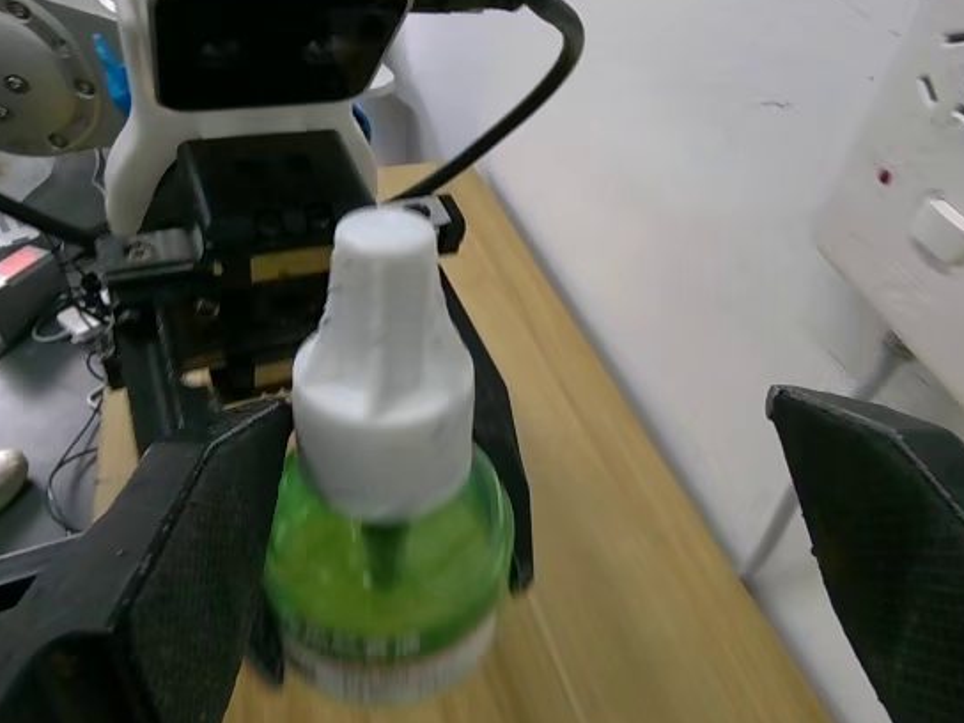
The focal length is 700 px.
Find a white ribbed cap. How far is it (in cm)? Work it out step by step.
Position in the image: (383, 371)
Opposite edges: (382, 209), (382, 520)
Size in the image = 520 - 209 = 311 px
True size ≈ 4.3 cm
Distance = focal length * true size / size in the image = 700 * 4.3 / 311 = 9.7 cm
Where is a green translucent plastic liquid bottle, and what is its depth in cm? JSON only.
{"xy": [383, 608], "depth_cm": 10.0}
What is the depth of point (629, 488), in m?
0.36
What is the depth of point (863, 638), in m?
0.08
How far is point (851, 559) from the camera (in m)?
0.08
